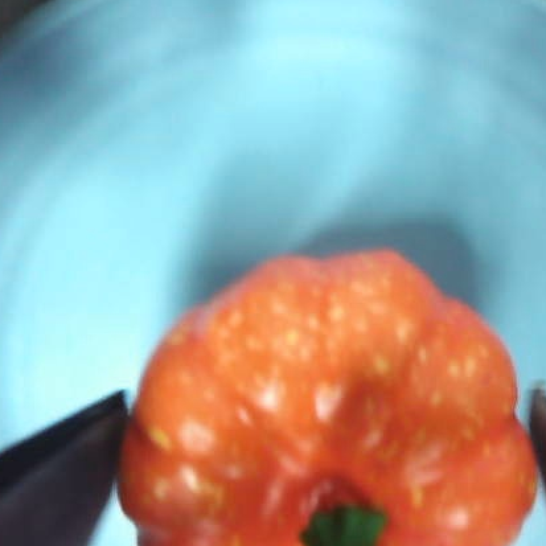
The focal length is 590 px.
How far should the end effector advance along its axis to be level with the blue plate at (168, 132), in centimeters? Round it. 4 centimeters
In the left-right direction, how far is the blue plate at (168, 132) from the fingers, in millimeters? left 40 millimeters
